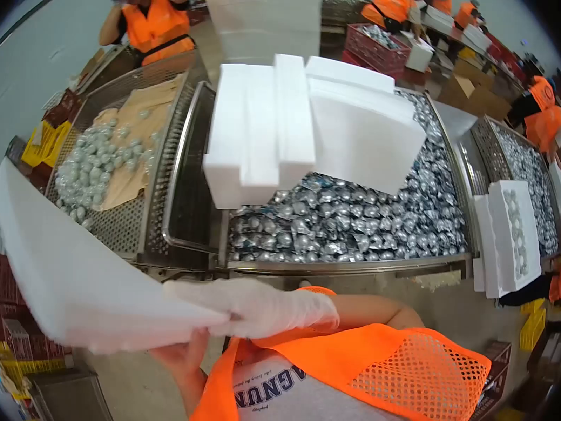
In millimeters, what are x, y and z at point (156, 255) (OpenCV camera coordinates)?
(-347, 125, 524)

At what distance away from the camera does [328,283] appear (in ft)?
4.50

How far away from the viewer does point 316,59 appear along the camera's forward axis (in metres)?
0.72

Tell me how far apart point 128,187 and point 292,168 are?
63.8cm

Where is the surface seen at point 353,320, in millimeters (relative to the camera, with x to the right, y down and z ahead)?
(119, 174, 299)

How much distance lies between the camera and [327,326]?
276mm

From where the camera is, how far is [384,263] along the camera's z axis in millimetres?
593

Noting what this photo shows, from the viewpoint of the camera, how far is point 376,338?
0.21 metres

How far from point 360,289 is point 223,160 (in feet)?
4.21

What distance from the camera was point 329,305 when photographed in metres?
0.27

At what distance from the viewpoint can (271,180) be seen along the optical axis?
465mm

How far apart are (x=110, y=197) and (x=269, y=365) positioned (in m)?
0.87

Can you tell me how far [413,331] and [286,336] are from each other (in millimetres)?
188

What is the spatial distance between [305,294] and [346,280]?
45.84 inches

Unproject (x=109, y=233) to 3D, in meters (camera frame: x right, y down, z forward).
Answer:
(-0.653, 0.083, 0.630)

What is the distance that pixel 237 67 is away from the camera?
0.51 meters

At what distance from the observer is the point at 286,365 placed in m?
0.21

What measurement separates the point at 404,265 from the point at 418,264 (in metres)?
0.07
